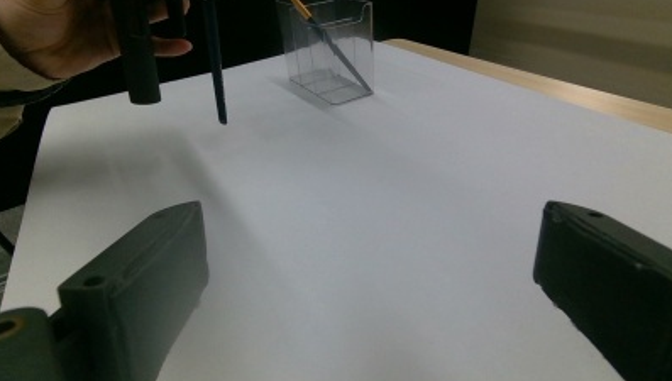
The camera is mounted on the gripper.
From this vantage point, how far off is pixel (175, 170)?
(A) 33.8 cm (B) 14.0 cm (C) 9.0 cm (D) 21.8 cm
A
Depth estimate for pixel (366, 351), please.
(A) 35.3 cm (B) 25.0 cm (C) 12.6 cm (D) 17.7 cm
D
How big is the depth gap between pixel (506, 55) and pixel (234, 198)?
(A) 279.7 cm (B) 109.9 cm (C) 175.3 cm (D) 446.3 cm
B
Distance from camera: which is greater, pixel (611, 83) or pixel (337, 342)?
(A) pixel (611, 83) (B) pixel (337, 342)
A
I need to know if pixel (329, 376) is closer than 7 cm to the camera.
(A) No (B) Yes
A
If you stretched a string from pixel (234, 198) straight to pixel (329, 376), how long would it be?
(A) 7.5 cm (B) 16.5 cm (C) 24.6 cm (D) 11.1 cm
B
